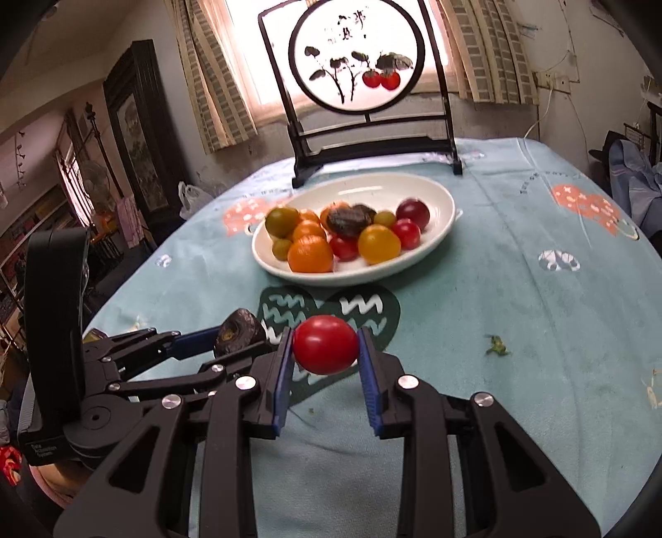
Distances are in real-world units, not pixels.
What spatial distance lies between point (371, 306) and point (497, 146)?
576 millimetres

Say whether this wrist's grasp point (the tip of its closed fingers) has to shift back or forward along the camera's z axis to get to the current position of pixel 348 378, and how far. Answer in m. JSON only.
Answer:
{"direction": "forward", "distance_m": 0.046}

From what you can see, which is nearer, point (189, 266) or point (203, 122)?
point (189, 266)

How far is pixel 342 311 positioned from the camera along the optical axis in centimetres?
22.9

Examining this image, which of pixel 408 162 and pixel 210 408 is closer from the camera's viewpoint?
pixel 210 408

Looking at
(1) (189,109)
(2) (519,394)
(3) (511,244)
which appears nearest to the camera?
(2) (519,394)

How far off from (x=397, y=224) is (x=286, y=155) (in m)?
1.168

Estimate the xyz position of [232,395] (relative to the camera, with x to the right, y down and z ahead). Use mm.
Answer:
(-30, 40, 70)

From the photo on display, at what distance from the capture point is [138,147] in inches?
48.11

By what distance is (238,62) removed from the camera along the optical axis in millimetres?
969

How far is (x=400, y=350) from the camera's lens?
0.181 meters

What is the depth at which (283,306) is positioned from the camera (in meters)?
0.253

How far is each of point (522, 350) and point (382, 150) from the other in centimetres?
48.2

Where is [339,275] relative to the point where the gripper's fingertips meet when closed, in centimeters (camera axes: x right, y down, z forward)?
(0.9, -3.2, 8.3)

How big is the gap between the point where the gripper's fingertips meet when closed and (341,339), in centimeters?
2.4

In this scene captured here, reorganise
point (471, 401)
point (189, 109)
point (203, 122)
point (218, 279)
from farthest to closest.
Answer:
1. point (189, 109)
2. point (203, 122)
3. point (218, 279)
4. point (471, 401)

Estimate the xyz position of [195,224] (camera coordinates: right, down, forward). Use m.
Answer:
(-0.290, -0.099, 0.494)

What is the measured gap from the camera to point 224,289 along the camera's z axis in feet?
0.999

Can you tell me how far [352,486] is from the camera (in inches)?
4.35

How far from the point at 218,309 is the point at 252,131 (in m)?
1.145

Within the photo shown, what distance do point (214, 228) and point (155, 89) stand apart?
1495mm

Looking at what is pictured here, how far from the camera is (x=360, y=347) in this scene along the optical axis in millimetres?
108

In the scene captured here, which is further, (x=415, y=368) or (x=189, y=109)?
(x=189, y=109)

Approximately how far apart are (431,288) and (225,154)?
1.503 m

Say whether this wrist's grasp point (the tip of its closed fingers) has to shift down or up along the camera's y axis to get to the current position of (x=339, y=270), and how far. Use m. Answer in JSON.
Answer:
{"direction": "up", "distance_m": 0.036}

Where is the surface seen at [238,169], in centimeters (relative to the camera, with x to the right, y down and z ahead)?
(-53.6, -60.5, 137.0)

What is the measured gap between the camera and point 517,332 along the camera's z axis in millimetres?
152
